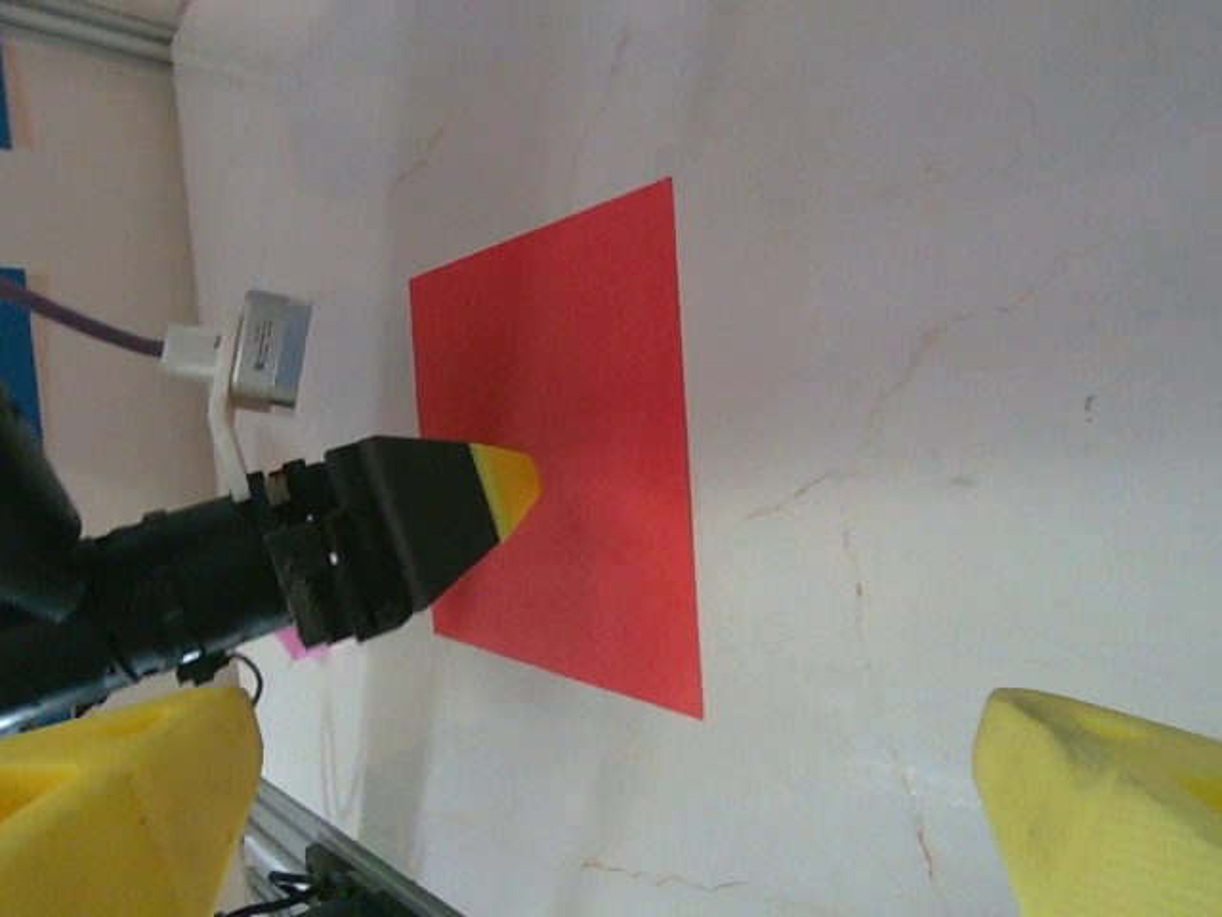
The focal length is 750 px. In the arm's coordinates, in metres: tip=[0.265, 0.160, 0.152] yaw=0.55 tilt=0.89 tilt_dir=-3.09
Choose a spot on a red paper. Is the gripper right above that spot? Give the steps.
Red paper: pixel (548, 344)
Where the gripper would land: (1025, 561)
Error right in the image: about -0.193 m
Error up in the image: about 0.063 m
Image right, in the arm's axes = (cos(yaw), sin(yaw)) = (cos(0.55), sin(0.55)) = (0.853, 0.523)
Image up, in the arm's axes = (-sin(yaw), cos(yaw)) = (-0.523, 0.853)
Move = error right * image right + error up * image up = -0.193 * (0.853, 0.523) + 0.063 * (-0.523, 0.853) = (-0.198, -0.047) m
New position = tip + move = (0.265, 0.160) + (-0.198, -0.047) = (0.067, 0.113) m
Length of the move = sqrt((-0.198)^2 + (-0.047)^2) = 0.204 m
Lined up (within 0.02 m)? 0.204 >= 0.02, so no
